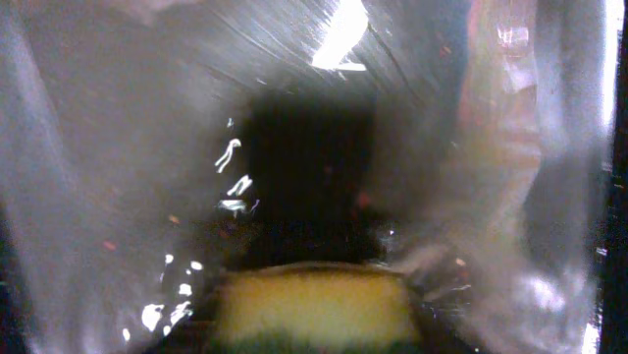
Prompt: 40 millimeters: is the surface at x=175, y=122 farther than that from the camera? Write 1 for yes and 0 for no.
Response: 1

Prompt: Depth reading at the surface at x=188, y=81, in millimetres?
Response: Approximately 86 millimeters

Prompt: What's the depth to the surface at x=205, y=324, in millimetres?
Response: Approximately 66 millimeters

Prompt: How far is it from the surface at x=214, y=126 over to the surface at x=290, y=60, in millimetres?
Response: Approximately 28 millimeters

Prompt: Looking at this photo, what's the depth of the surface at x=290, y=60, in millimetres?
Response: Approximately 85 millimeters

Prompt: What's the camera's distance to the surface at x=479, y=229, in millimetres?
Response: Approximately 95 millimeters

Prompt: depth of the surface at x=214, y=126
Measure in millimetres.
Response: Approximately 89 millimeters

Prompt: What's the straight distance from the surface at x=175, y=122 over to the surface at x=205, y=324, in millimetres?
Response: Approximately 53 millimeters

